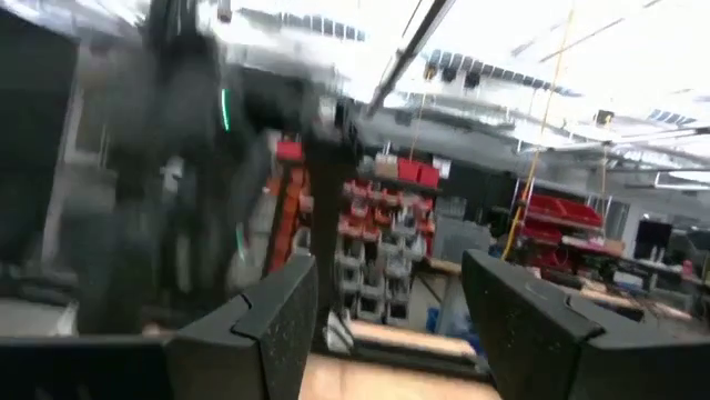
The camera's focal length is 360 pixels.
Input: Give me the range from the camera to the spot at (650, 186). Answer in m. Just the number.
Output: 4.12
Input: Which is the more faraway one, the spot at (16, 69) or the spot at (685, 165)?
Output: spot at (685, 165)
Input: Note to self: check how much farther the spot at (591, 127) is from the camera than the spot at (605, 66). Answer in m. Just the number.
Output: 0.69
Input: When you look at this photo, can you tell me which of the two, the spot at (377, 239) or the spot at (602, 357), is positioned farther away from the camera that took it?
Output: spot at (377, 239)
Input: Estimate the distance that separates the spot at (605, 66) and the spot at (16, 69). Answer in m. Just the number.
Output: 4.55
